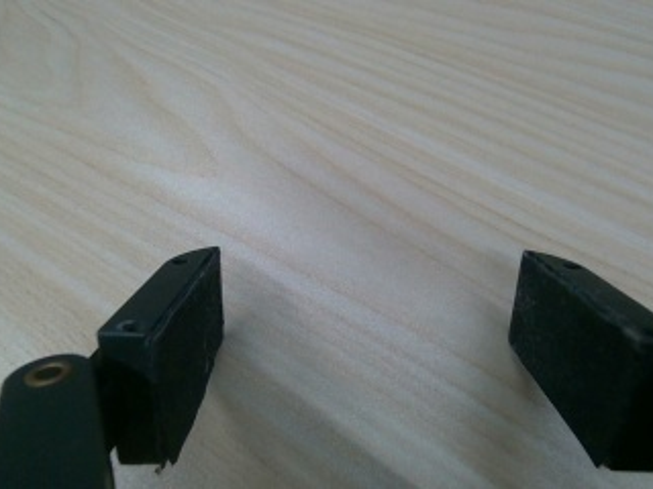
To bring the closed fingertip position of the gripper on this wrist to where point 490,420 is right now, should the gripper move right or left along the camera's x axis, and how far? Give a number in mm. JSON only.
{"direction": "right", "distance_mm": 29}

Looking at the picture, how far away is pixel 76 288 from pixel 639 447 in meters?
0.12

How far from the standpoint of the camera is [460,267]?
0.385 feet

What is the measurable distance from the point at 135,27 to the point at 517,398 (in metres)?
0.18

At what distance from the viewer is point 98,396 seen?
0.06m

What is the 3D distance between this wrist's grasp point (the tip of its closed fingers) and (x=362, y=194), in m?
0.03

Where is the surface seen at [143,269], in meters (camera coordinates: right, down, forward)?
(-0.048, 0.007, 0.117)

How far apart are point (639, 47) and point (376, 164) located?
112 millimetres

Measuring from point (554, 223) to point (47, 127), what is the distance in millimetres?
158

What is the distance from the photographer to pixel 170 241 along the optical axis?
0.12m

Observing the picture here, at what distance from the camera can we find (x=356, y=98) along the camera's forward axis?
5.80 inches

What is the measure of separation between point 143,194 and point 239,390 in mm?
64

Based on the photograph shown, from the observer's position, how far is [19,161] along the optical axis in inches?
5.28

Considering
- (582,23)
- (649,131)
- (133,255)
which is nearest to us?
(133,255)

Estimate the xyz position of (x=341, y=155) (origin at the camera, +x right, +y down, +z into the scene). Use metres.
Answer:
(0.005, -0.027, 0.136)

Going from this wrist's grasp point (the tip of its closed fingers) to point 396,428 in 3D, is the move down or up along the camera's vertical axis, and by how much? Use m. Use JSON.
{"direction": "down", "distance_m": 0.033}

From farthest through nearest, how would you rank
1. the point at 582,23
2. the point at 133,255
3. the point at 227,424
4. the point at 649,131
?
the point at 582,23 → the point at 649,131 → the point at 133,255 → the point at 227,424

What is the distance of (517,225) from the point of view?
0.12 metres

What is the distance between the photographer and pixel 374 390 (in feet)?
0.34

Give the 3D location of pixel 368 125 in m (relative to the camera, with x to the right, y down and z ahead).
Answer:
(0.013, -0.038, 0.142)

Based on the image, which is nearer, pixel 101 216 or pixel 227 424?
pixel 227 424

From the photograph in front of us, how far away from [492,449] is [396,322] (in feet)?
0.11

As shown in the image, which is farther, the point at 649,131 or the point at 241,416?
the point at 649,131

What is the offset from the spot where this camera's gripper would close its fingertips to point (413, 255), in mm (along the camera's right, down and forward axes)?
(15, -6, 7)

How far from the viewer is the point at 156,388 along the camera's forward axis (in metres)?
0.06

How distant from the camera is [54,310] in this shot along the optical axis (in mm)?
111

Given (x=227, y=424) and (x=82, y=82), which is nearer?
(x=227, y=424)
